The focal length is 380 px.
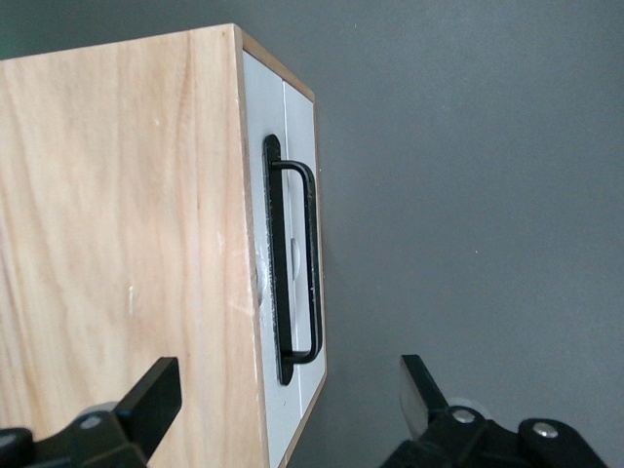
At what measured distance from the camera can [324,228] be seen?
1.500 feet

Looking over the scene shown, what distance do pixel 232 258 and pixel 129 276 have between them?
8.8 cm

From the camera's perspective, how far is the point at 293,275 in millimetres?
328

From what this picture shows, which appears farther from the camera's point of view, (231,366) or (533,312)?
(533,312)

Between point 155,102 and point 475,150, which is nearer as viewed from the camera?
point 155,102

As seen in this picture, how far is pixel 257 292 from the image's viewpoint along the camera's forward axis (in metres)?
0.271

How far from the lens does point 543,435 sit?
3.73 inches

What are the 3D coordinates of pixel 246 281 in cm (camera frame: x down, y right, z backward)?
(3.0, -4.7, -26.0)

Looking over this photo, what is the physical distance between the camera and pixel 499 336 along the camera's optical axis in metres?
0.426

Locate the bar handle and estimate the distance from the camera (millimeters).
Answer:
(293, 263), 335 millimeters

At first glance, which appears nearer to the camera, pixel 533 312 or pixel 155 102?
pixel 155 102

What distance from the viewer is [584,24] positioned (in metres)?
0.365

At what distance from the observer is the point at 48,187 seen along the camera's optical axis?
0.957 ft

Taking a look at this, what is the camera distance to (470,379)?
44.0 cm

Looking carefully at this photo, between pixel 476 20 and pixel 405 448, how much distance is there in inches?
16.96

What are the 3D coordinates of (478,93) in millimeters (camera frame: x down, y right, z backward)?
(-153, 172, -396)

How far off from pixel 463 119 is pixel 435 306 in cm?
21.1

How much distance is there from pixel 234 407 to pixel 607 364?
394mm
